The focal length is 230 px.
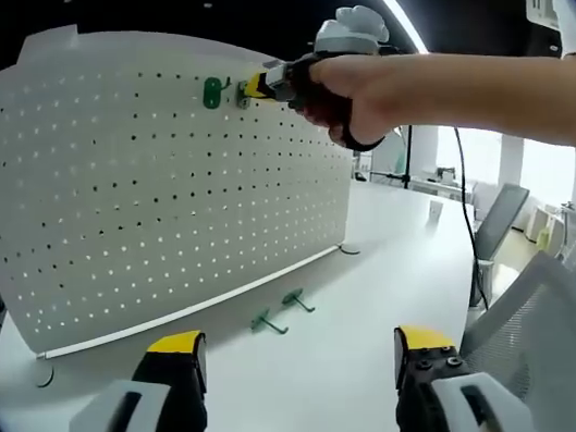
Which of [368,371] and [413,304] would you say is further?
[413,304]

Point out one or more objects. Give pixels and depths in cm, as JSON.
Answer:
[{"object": "white pegboard", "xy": [143, 198], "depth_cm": 23.8}, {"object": "white table", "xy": [306, 395], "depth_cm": 19.3}]

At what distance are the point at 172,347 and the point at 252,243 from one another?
29.9 cm

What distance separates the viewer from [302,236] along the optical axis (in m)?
0.473

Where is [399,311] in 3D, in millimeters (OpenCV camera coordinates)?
(187, 161, 332)

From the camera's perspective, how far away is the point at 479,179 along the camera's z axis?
3.925m

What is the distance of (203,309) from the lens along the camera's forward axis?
1.076 feet

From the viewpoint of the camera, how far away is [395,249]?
58.9 centimetres

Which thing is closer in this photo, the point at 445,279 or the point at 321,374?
the point at 321,374

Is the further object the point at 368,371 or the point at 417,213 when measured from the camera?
the point at 417,213

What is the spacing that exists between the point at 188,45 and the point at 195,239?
9.870ft

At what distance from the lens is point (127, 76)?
179mm

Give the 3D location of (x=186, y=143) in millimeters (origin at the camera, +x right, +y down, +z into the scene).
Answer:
(-128, -93, 261)

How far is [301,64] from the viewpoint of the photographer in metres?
0.202

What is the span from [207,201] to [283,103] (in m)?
0.202

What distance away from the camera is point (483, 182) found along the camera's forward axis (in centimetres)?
387.1

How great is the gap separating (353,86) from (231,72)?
0.198 metres

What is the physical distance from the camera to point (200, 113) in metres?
0.263
